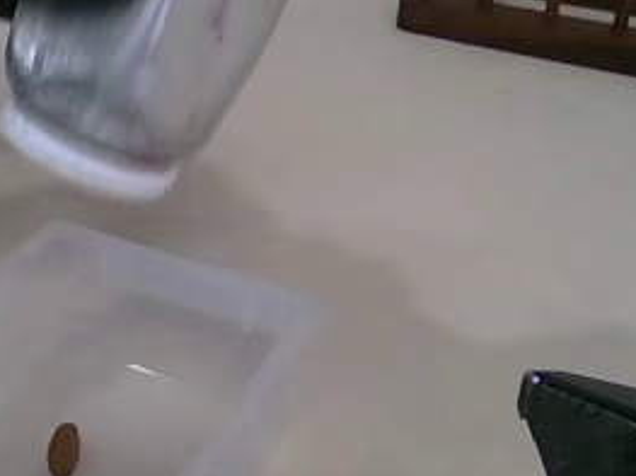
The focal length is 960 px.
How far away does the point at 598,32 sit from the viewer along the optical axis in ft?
1.92

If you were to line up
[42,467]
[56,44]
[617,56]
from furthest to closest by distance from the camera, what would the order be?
1. [617,56]
2. [42,467]
3. [56,44]

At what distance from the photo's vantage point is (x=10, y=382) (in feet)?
1.02

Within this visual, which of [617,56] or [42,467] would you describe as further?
[617,56]

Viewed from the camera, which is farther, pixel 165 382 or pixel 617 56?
pixel 617 56

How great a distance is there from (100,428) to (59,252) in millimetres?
103

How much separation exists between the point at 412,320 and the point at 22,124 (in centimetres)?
18.7

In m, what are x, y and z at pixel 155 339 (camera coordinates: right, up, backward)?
(-0.058, -0.036, -0.341)

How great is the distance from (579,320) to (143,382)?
164 mm

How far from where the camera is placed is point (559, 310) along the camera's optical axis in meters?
0.38

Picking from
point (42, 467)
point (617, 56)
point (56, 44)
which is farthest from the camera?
point (617, 56)

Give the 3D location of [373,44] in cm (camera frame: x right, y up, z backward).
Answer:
(3.0, 11.5, -60.6)

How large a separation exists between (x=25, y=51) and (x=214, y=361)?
0.15 metres

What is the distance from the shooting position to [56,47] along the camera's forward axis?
0.21 metres

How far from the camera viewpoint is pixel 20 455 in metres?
0.28

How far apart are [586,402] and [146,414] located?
0.23 meters

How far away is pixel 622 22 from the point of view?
0.59 meters

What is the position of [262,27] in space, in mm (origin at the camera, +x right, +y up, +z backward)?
(-13, 48, -224)

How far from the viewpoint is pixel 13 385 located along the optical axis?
311 millimetres

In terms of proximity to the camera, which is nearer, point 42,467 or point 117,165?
point 117,165

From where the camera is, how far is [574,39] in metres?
0.59

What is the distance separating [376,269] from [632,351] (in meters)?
0.10

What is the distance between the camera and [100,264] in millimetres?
319
